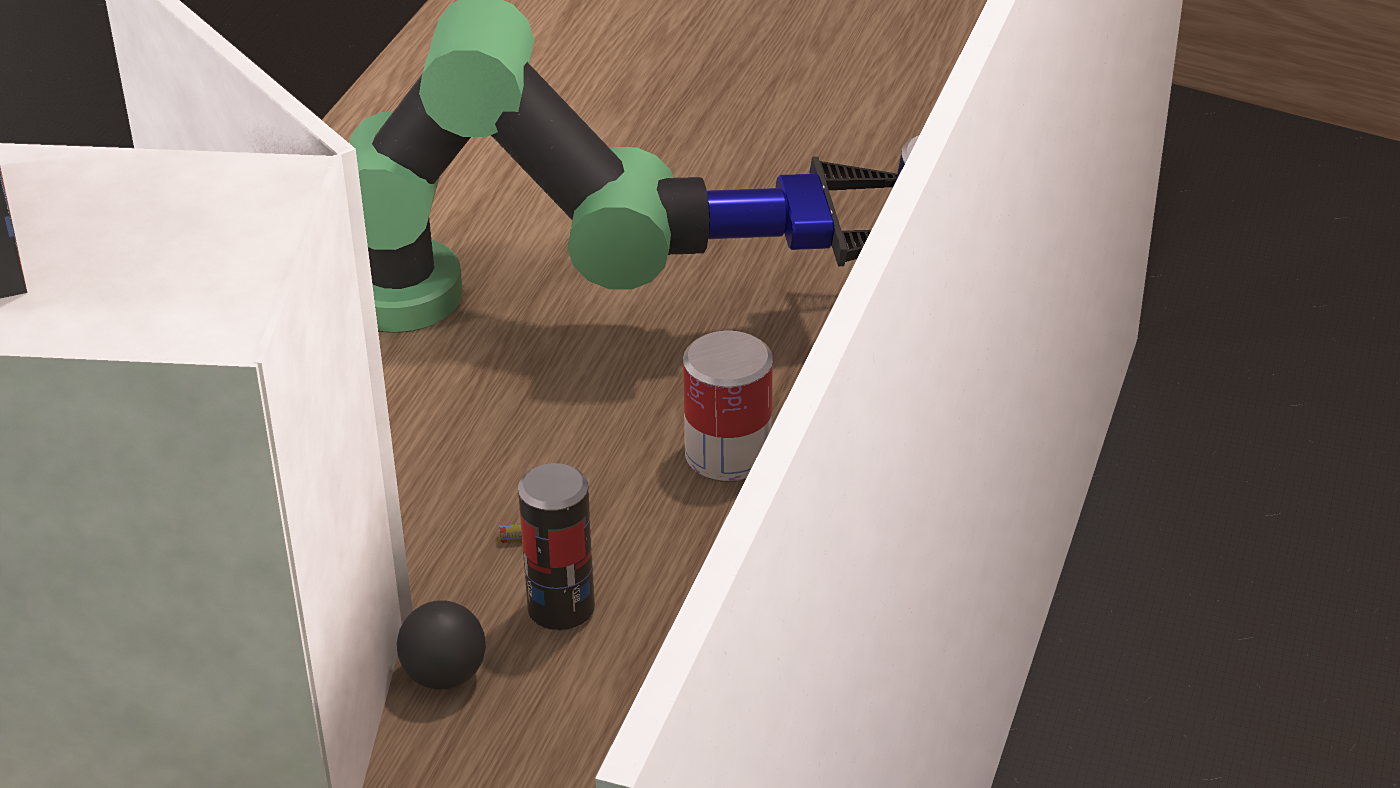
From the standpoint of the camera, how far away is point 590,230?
6.413 ft

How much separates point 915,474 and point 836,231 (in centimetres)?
31.9

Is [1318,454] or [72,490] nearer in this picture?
[72,490]

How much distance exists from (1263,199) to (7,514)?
2584 mm

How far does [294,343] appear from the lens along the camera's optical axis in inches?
56.10

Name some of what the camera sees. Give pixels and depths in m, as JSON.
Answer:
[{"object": "can", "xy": [557, 546], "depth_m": 1.743}]

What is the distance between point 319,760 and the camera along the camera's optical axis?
1560mm

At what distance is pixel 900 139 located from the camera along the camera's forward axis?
7.730 ft

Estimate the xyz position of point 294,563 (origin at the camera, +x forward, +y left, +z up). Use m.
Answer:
(1.451, 0.255, -0.107)

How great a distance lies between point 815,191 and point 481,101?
30.4 cm

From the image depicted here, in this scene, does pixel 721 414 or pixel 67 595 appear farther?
pixel 721 414

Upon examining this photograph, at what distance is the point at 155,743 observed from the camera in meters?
1.56

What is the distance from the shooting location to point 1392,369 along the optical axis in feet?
10.79

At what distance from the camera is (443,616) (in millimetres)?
1723

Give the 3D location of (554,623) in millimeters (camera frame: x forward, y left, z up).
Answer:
(1794, 113, -179)

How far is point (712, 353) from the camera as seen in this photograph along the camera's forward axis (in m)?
1.90

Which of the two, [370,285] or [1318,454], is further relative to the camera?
[1318,454]

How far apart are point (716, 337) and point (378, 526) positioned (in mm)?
365
